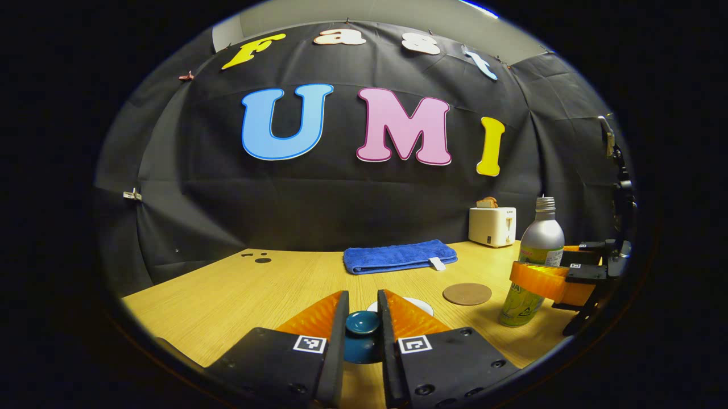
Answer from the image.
From the look of it, the surface at (274, 191) is 57.0 centimetres from the camera.
The round coaster at pixel (466, 293) sits 27.4 centimetres from the camera.
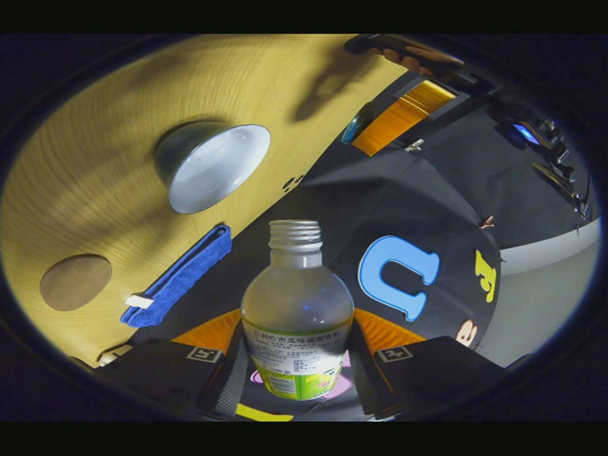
From the look of it, the bottle at pixel (297, 316) is 8.6 centimetres from the camera.
The surface at (288, 297) sits 9.1 centimetres from the camera.
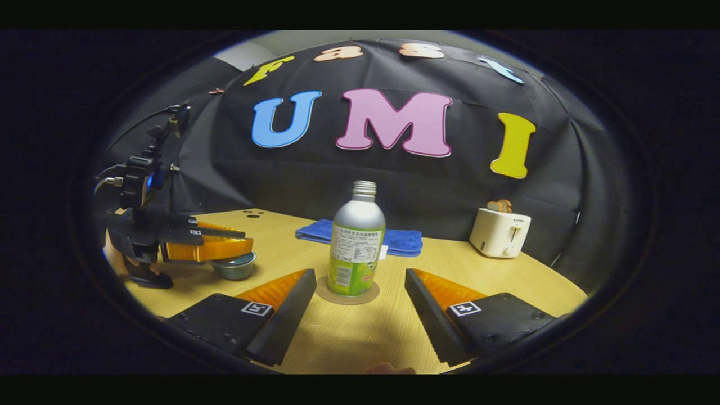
From the look of it, the small teacup at pixel (235, 269) is 17.4 centimetres from the camera.
The white toaster at pixel (499, 232) sits 35.8 centimetres from the camera.
